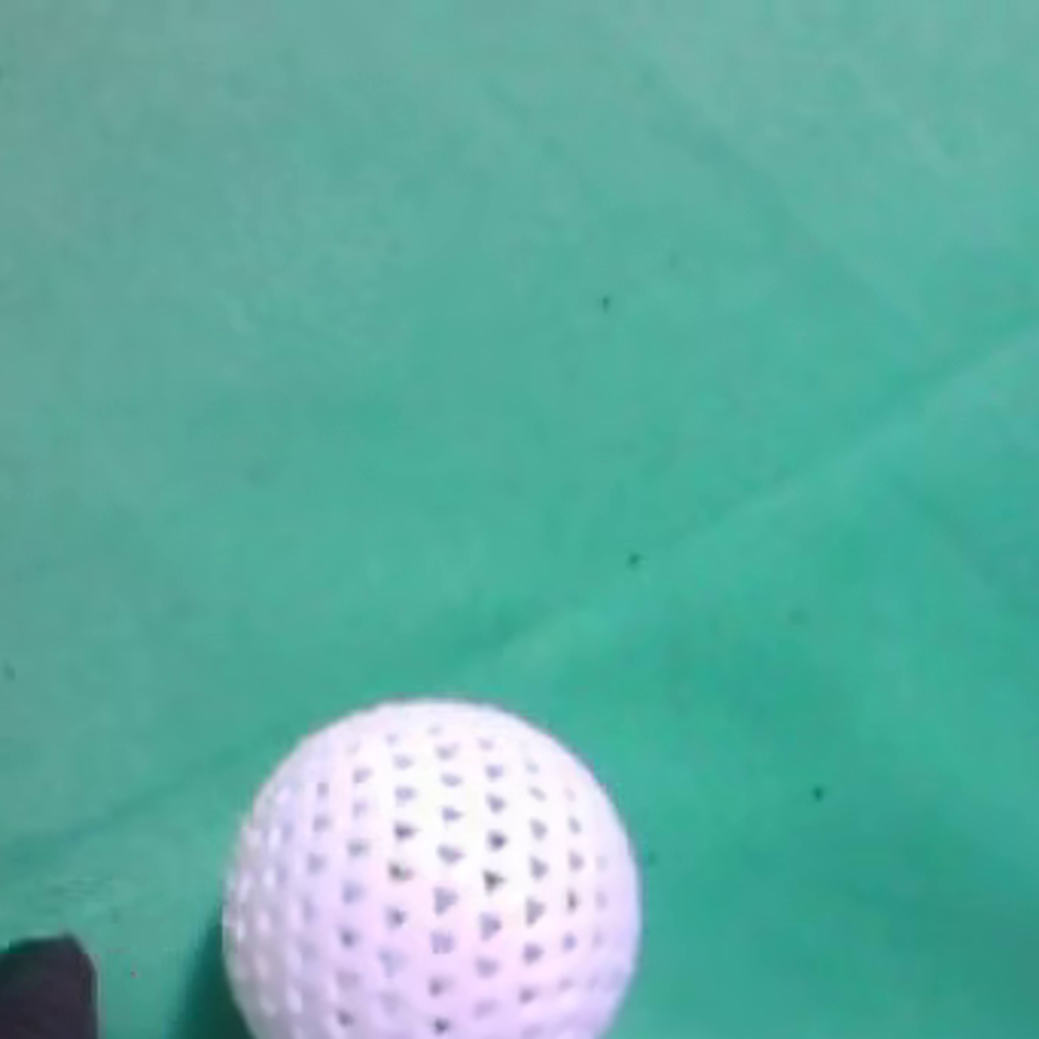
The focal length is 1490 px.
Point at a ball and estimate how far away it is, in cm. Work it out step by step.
Position in the image: (434, 915)
Endpoints: (223, 915), (641, 915)
Apparent size = 641 - 223 = 418 px
Actual size ≈ 3.8 cm
Depth = focal length * actual size / apparent size = 1490 * 3.8 / 418 = 13.5 cm
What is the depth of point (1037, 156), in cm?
17.1
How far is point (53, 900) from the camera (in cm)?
16.8
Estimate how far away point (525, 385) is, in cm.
16.9
